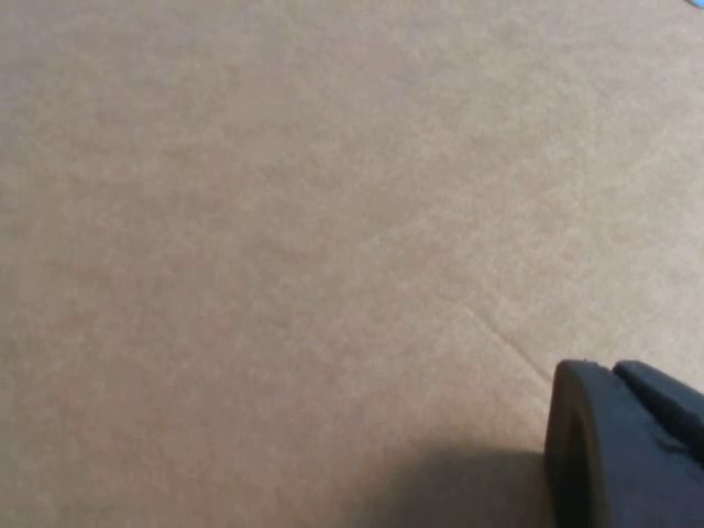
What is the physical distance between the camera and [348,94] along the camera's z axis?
17.9 centimetres

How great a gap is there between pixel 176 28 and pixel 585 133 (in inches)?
4.57

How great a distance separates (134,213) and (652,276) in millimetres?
120

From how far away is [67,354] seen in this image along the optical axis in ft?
0.41

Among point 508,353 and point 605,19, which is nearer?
point 508,353

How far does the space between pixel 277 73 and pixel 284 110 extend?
0.01 m

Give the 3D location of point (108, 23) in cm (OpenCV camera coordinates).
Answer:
(-6.3, -6.7, 18.0)

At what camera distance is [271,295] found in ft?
0.45

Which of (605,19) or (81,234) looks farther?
(605,19)

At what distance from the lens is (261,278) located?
140 millimetres

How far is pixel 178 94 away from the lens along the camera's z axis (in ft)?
0.55

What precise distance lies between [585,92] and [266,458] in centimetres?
14.2

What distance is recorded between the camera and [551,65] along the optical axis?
0.660ft

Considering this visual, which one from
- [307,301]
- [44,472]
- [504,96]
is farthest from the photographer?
[504,96]

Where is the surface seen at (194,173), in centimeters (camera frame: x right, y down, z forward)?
(-3.5, -2.3, 15.4)

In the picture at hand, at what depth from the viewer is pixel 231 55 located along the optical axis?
0.18m

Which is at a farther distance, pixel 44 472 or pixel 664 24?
pixel 664 24

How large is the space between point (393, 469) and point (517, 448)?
0.082 ft

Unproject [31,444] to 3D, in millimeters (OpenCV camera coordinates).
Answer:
(-53, 29, 114)

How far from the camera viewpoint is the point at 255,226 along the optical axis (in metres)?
0.15

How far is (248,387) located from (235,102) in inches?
3.11

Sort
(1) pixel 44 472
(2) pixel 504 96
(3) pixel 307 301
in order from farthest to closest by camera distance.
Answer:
(2) pixel 504 96 > (3) pixel 307 301 > (1) pixel 44 472

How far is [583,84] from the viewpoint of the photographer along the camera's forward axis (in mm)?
198
